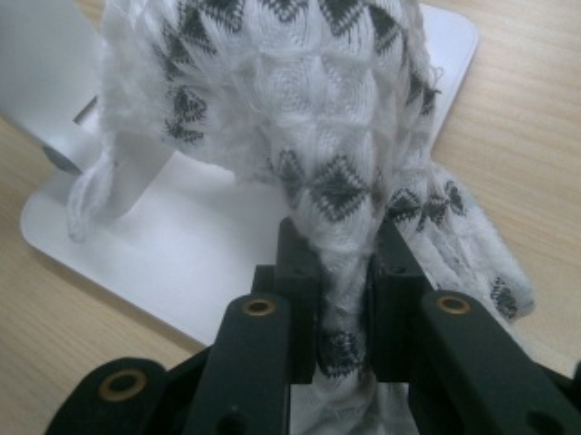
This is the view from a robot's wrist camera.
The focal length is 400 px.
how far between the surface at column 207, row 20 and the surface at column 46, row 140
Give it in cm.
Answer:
approximately 7 centimeters
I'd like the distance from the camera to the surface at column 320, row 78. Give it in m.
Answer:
approximately 0.07 meters
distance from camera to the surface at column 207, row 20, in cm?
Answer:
approximately 7 centimeters
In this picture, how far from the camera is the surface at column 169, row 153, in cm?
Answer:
approximately 14 centimeters
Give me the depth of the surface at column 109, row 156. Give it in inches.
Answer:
approximately 4 inches
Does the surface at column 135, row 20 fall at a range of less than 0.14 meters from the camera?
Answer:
yep
